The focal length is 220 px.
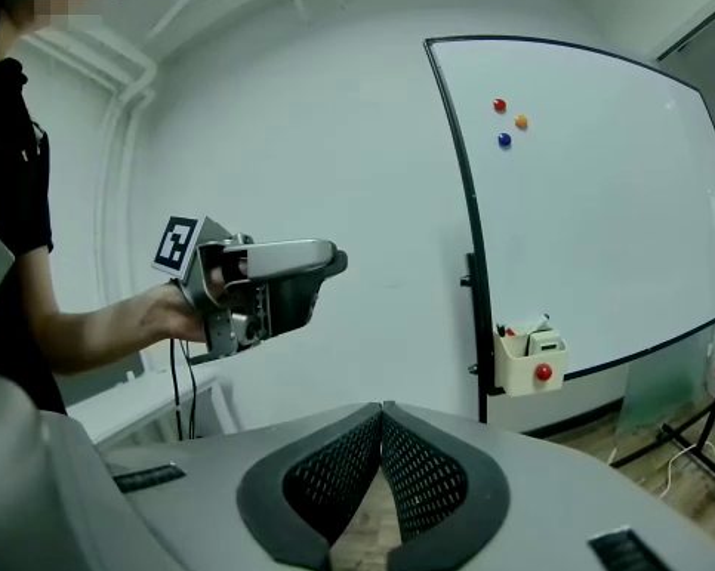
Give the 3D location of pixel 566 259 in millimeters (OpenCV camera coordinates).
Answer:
(415, -55, 334)

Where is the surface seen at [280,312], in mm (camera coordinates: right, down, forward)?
(-87, 31, 248)

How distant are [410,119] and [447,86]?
1.889 ft

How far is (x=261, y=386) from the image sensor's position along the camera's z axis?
1.09 meters

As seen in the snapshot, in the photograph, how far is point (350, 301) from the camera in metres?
0.97

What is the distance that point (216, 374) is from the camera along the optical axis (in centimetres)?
114.8

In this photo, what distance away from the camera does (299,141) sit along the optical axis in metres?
0.97

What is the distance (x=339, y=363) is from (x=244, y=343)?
84.8 cm

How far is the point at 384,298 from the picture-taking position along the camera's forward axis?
36.94 inches

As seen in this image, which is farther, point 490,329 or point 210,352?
point 490,329

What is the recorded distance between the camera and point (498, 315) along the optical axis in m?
0.38

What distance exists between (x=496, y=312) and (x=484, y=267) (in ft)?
0.31

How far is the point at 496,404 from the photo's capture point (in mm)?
888

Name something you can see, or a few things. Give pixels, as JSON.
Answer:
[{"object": "board", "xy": [606, 196]}]

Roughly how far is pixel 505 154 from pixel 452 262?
1.813 ft

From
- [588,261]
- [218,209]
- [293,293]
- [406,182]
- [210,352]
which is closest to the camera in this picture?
[210,352]

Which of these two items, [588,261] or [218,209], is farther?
[218,209]

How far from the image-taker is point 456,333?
88.7cm
